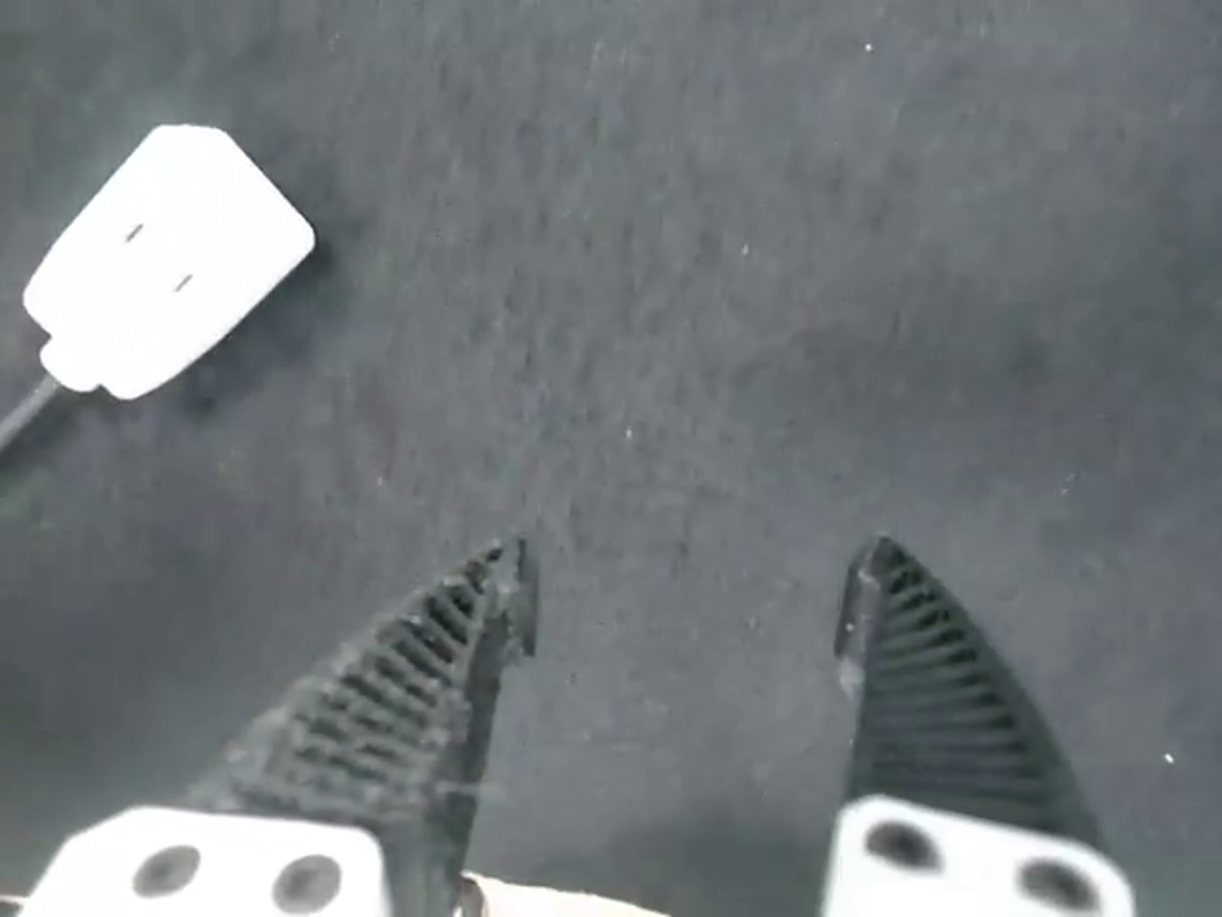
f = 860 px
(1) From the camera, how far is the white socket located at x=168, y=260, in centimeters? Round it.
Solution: The distance from the camera to the white socket located at x=168, y=260 is 16 centimeters.
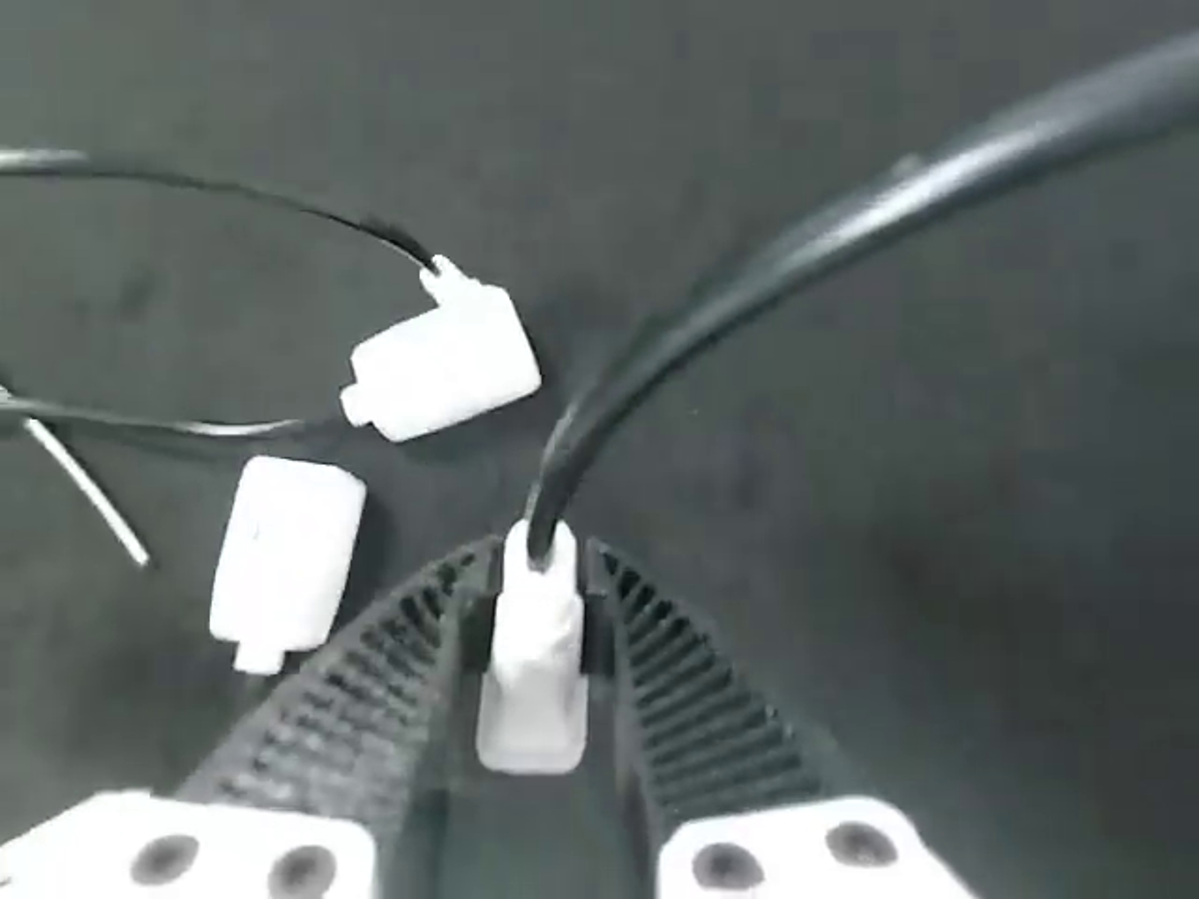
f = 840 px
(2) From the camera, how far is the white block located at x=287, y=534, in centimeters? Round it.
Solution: The distance from the camera to the white block located at x=287, y=534 is 23 centimeters.
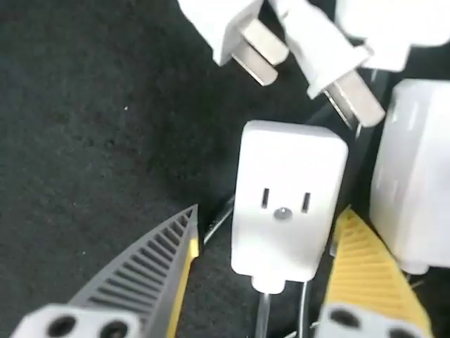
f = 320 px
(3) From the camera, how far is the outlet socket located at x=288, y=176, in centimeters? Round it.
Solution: The distance from the camera to the outlet socket located at x=288, y=176 is 11 centimeters.
